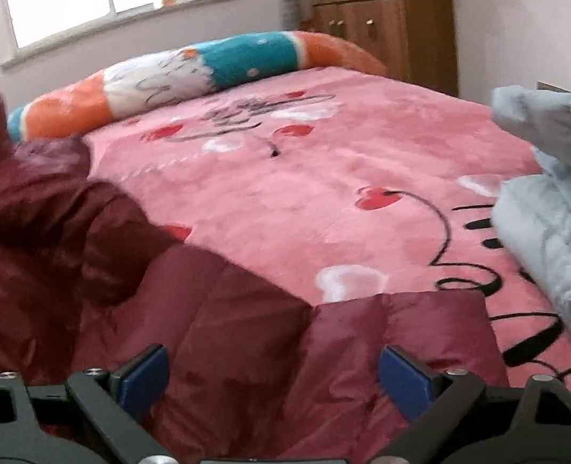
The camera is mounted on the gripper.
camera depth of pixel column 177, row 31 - 216 centimetres
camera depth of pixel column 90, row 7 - 200 centimetres
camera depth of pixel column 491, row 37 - 124 centimetres
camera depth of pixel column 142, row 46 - 214 centimetres
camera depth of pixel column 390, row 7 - 147 centimetres
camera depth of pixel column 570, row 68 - 98 centimetres
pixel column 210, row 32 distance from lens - 222 centimetres
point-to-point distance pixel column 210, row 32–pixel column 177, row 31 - 20 centimetres
